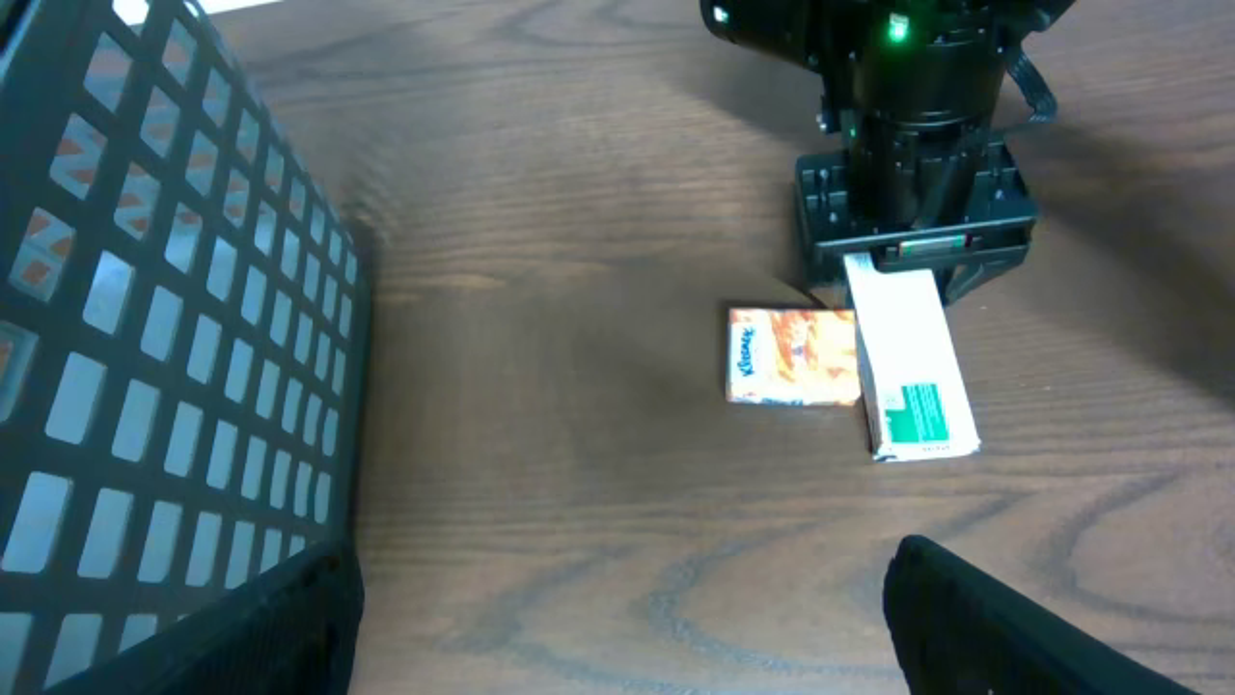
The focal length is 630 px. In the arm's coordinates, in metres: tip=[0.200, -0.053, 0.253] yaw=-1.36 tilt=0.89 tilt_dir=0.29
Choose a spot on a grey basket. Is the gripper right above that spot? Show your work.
Grey basket: at (186, 282)
Where the gripper would land: (669, 617)
Offset right in the picture ≈ -0.176 m
Offset up in the picture ≈ 0.112 m
Picture right, in the arm's axes = (cos(yaw), sin(yaw)) = (cos(-1.36), sin(-1.36)) = (0.209, -0.978)
Picture up, in the arm's axes = (-sin(yaw), cos(yaw)) = (0.978, 0.209)
Move = offset right × picture right + offset up × picture up = -0.176 × (0.209, -0.978) + 0.112 × (0.978, 0.209) = (0.073, 0.196) m
Goal = tip + move = (0.200, -0.053) + (0.073, 0.196) = (0.273, 0.143) m
Length of the move = √(0.073² + 0.196²) = 0.209 m
Lined up (within 0.02 m)? 0.209 ≥ 0.02, so no
